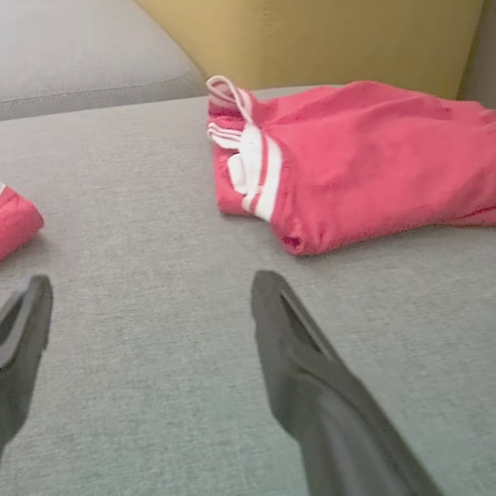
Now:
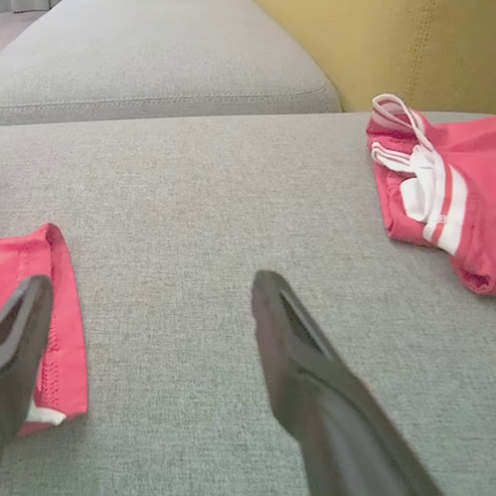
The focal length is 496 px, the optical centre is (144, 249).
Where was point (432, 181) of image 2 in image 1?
[252, 155]
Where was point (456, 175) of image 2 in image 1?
[272, 147]
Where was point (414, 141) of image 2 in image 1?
[243, 118]
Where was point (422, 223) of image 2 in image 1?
[243, 196]
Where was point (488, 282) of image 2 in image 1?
[300, 242]
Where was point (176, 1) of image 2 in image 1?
out of view
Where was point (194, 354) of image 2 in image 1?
hidden
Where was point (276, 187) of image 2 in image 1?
[120, 176]
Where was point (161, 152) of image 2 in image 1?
[10, 153]
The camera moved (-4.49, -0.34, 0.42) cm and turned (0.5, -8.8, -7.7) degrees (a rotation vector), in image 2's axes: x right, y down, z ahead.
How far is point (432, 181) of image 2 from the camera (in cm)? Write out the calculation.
Match in image 1: (252, 155)
Lens distortion: small
With the camera's turn undone = (252, 155) rotated by (-0.5, 8.8, 7.7) degrees = (347, 176)
Parallax in x = 347 - 432 = -85 px
Pixels from centre = 347 - 144 = 203 px
Depth = (focal length · move right - pixels from centre · move ahead) / parallax = (496 · (-4.49) - 203 · 0.42) / (-85) = (-2227.04 - 85.26) / (-85) = -2312.3 / (-85) = 27.2 cm
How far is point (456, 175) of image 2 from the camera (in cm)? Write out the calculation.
Match in image 1: (272, 147)
Lens distortion: small
With the camera's turn undone = (272, 147) rotated by (-0.5, 8.8, 7.7) degrees = (370, 170)
Parallax in x = 370 - 456 = -86 px
Pixels from centre = 370 - 144 = 226 px
Depth = (focal length · move right - pixels from centre · move ahead) / parallax = (496 · (-4.49) - 226 · 0.42) / (-86) = (-2227.04 - 94.92) / (-86) = -2321.96 / (-86) = 27.0 cm
